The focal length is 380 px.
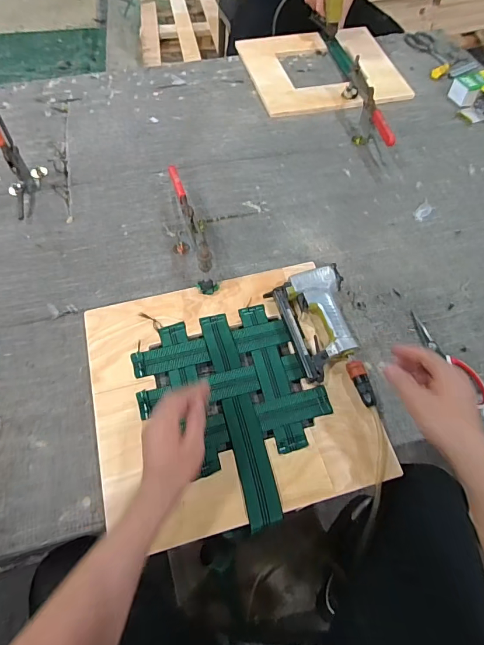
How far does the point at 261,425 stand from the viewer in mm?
585

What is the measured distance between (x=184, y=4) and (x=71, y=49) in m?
0.73

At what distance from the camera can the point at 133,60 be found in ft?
6.88

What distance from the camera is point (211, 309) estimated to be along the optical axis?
69.7 cm

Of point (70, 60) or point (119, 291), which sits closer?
point (119, 291)

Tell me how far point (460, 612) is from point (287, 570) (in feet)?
1.82

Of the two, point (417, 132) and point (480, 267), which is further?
point (417, 132)

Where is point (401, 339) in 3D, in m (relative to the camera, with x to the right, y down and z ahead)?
(0.282, 0.030, 0.669)

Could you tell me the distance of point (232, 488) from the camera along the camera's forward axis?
0.55 meters

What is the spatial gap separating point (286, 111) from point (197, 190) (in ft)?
1.25

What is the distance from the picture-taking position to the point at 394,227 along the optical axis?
2.648 feet

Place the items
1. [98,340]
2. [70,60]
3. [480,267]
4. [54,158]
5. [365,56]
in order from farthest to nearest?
[70,60] > [365,56] > [54,158] > [480,267] > [98,340]

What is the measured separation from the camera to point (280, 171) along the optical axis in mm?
888

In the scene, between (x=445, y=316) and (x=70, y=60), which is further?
(x=70, y=60)

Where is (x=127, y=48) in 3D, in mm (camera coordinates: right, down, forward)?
(-659, -1580, 2148)

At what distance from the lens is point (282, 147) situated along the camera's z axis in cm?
93.5

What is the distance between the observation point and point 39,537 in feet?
1.75

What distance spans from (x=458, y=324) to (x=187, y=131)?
79.0 centimetres

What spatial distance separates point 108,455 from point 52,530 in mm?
119

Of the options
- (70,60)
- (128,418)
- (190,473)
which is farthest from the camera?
(70,60)

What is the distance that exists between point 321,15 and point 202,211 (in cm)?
83.5

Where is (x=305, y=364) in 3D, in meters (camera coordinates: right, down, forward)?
(0.101, 0.067, 0.608)

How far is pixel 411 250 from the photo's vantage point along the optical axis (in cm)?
77.3
